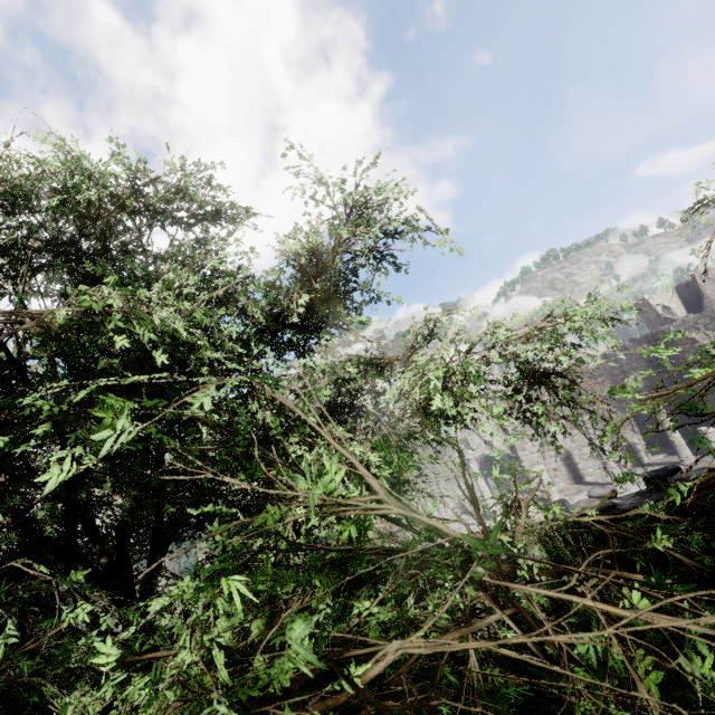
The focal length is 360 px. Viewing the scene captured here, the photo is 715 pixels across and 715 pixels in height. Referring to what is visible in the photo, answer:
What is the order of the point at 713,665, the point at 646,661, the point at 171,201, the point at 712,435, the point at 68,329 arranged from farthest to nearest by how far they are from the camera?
1. the point at 712,435
2. the point at 171,201
3. the point at 68,329
4. the point at 646,661
5. the point at 713,665

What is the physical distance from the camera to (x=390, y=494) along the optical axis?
162 cm

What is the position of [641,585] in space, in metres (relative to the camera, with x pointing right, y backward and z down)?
(1.06, -1.33, 0.85)

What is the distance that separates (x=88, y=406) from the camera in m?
2.74

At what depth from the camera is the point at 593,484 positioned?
853 inches

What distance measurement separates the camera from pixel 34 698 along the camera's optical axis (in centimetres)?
226

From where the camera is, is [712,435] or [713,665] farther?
[712,435]

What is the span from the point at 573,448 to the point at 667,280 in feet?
230

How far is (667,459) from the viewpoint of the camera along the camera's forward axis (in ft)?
68.4

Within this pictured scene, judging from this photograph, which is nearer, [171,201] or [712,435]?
[171,201]

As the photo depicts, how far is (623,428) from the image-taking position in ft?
73.6

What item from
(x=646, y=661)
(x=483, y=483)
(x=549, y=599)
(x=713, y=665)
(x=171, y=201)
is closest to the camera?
(x=713, y=665)

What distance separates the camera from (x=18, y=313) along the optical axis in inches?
94.3

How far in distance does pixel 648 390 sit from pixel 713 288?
24.9 metres

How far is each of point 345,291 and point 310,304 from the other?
19.3 inches

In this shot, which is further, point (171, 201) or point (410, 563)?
point (171, 201)

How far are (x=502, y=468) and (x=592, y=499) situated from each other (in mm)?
29337

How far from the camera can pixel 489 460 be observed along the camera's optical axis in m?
33.4

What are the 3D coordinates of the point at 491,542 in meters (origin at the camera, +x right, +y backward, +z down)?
(0.37, -0.99, 0.51)

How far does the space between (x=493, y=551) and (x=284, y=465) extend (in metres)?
0.95

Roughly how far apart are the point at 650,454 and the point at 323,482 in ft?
91.8

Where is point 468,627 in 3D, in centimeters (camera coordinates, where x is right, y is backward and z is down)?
(40, -128, 97)

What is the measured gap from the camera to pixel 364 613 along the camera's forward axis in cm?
129
